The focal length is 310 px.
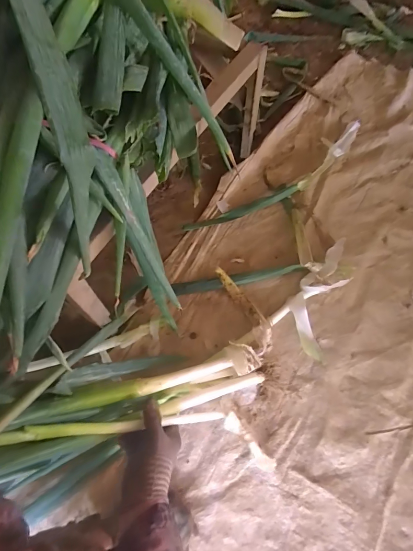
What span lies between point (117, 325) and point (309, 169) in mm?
592

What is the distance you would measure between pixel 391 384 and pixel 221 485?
1.237 feet

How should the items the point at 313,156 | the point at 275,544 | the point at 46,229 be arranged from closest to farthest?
the point at 46,229
the point at 275,544
the point at 313,156

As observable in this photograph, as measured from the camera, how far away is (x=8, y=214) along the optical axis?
0.734 ft

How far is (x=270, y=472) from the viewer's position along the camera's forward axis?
55.2cm

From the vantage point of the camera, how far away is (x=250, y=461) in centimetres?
55.5

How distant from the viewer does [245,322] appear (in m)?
0.641

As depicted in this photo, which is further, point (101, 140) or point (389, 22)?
point (389, 22)

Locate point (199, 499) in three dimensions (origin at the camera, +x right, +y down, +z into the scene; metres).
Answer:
(-0.012, 0.387, 0.538)

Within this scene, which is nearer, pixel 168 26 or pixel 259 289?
pixel 168 26

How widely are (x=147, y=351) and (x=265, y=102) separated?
740mm

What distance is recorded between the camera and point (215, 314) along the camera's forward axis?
0.656m

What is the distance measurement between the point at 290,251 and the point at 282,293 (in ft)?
0.352

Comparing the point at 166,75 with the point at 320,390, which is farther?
the point at 320,390

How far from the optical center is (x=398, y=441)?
1.889 ft

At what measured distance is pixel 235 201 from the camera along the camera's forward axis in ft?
2.510

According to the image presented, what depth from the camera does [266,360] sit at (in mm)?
613

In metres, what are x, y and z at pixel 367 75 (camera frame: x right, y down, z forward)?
(0.480, -0.598, 0.931)

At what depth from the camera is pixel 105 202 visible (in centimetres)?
34.7

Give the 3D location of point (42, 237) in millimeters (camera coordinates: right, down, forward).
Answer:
(-162, -38, 307)

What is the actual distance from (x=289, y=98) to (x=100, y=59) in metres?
0.705

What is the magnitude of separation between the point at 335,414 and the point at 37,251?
58.0 centimetres

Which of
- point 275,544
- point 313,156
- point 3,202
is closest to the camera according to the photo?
point 3,202
